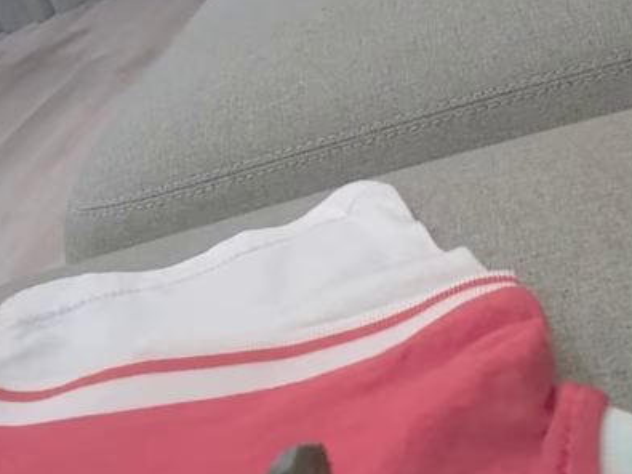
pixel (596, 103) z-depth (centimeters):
42.6
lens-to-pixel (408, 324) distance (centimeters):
18.0
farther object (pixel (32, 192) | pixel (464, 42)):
pixel (32, 192)
